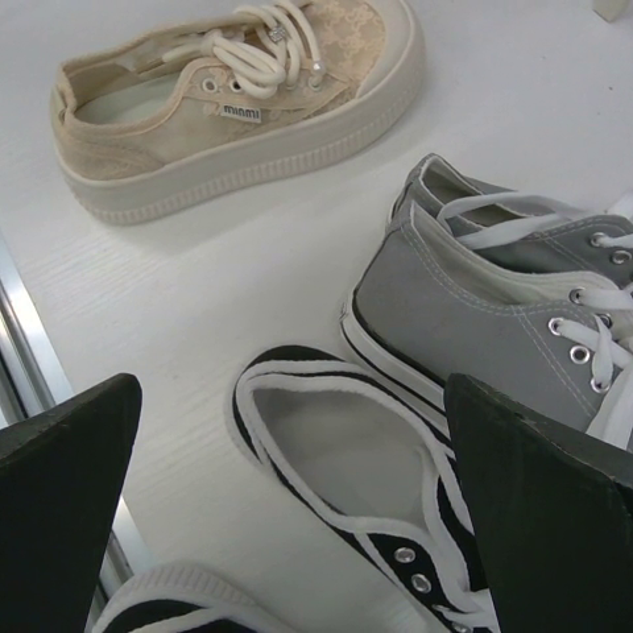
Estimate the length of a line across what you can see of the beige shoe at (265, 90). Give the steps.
Physical span ≈ 23.2 cm
Edge pixels: (58, 154), (423, 42)
Span in pixels = √((423 − 58)² + (154 − 42)²) = 382 px
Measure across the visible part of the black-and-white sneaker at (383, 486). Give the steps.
Physical span ≈ 6.9 cm
Edge pixels: (339, 536), (438, 425)
Span in pixels = √((438 − 339)² + (536 − 425)²) = 149 px
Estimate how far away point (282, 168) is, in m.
0.340
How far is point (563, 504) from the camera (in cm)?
8.5
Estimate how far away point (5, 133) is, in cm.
36.1
